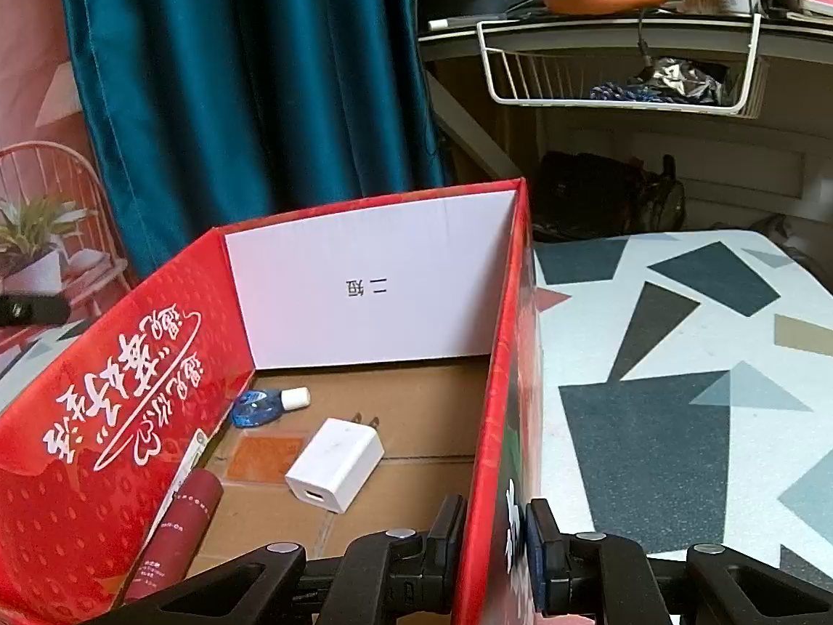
> Moving the center of a region of interest from the dark red tube over to the white charger, is the horizontal move to the right or left?
Right
> Poking the dark red tube so it drifts toward the white charger: right or left side, as the camera sees it?
Left
